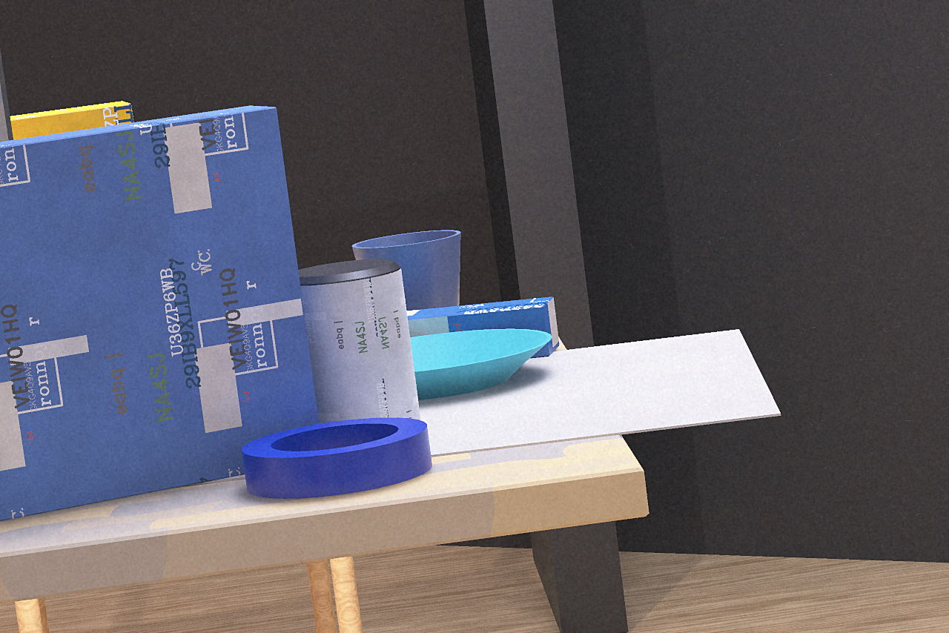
distance from point 168,438 to the can at pixel 359,340 is roughly 0.4 feet
The can at pixel 359,340 is at a depth of 5.8 feet.
Along the camera's viewing axis, point 209,302 is 5.6 feet out.
Point 300,251 sits 17.5 feet from the camera.
